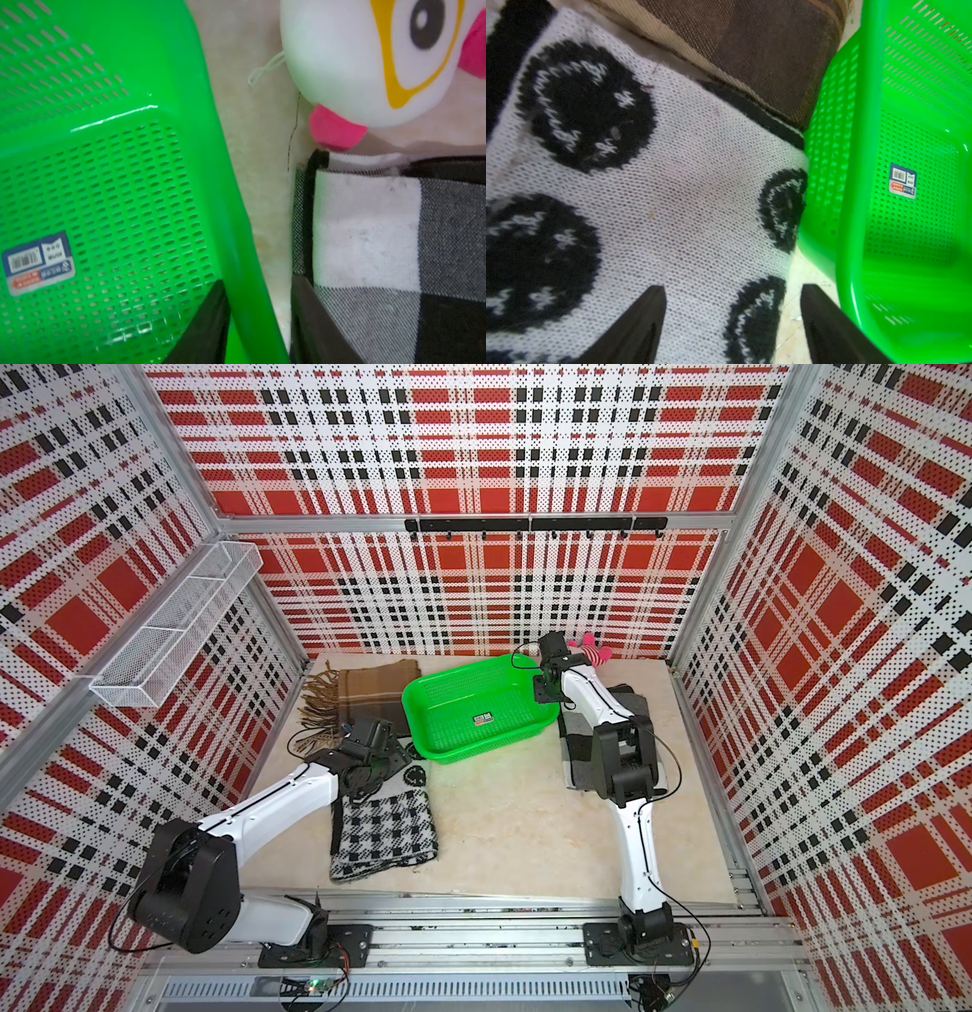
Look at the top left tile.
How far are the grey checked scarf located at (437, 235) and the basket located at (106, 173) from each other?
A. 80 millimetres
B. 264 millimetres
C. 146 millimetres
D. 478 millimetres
B
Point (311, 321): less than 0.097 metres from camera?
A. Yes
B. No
A
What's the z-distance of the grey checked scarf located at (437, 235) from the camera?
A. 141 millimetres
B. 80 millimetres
A
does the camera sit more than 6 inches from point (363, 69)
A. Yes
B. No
B
